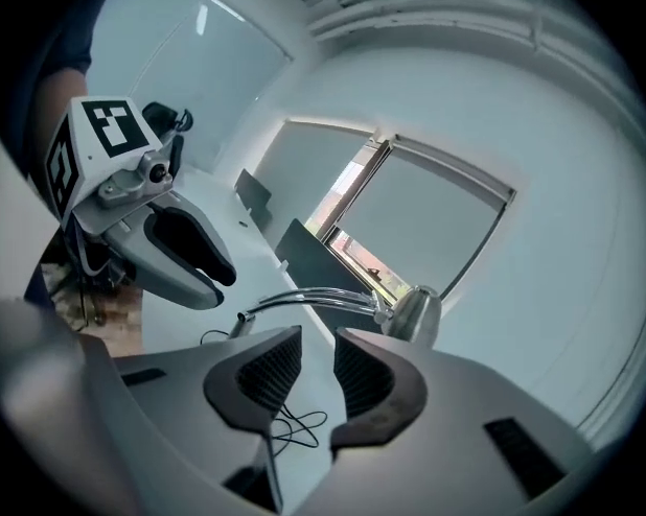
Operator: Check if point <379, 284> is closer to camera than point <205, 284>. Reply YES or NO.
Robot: NO
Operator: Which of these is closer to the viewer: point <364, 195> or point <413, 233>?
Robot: point <413, 233>
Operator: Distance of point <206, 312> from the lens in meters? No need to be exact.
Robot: 0.37 m
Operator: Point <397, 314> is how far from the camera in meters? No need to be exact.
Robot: 0.15 m
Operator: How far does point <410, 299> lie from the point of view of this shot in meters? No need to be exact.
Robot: 0.15 m
